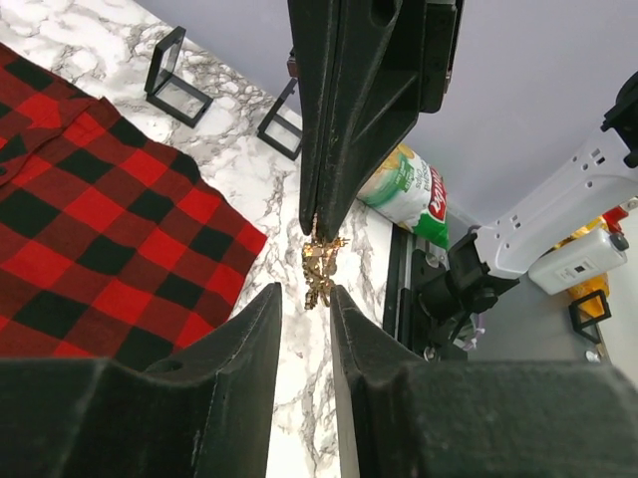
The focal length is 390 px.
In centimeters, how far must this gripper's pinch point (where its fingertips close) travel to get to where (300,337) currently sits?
31.5

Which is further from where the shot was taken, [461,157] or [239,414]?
[461,157]

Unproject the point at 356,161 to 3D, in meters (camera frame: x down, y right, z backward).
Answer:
(-0.032, 0.014, -0.153)

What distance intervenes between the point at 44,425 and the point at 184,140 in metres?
0.523

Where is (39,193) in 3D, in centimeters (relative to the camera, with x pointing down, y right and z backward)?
(-4.7, -26.7, -36.5)

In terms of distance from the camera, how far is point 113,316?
1.085 ft

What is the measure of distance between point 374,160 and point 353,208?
0.466 metres

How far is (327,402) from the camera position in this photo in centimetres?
42.6

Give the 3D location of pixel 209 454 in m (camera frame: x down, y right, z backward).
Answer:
(0.033, -0.018, -0.061)

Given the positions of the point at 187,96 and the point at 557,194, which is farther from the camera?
the point at 187,96

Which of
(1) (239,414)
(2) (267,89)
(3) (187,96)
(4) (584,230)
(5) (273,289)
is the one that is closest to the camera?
(1) (239,414)

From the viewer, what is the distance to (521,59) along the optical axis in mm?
606

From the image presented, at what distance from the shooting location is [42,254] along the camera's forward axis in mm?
337

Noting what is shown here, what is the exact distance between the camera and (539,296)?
832mm

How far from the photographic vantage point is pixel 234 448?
6.8 centimetres

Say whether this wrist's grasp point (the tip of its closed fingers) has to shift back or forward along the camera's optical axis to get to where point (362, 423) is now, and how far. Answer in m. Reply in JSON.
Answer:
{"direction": "back", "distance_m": 0.098}

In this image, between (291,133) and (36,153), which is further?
(291,133)

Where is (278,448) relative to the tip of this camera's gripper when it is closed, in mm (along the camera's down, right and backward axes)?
(178, -35, -223)

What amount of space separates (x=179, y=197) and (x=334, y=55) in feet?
1.180

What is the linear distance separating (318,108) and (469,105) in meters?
0.622

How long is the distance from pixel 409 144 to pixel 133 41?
0.487 meters

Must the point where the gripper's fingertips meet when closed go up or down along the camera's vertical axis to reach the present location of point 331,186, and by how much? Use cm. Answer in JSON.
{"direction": "up", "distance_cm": 4.0}

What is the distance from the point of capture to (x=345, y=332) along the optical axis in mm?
95

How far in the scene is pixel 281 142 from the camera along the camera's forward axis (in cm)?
61.5

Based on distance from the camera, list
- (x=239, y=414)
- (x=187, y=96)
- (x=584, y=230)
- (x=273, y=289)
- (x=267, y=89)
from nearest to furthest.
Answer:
(x=239, y=414) < (x=273, y=289) < (x=187, y=96) < (x=267, y=89) < (x=584, y=230)

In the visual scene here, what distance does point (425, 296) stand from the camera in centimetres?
58.0

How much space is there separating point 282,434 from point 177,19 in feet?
2.135
